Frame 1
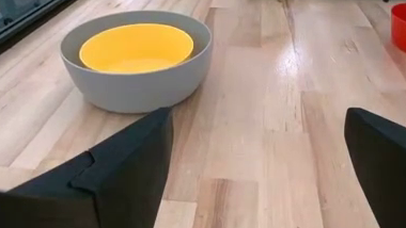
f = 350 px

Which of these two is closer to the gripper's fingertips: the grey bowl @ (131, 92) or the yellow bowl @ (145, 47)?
the grey bowl
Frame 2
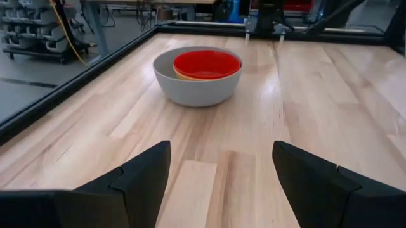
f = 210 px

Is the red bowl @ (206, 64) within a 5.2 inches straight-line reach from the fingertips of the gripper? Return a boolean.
false
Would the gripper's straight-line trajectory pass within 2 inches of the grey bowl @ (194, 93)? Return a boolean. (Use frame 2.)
true
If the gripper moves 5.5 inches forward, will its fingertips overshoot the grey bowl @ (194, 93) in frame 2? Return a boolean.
false
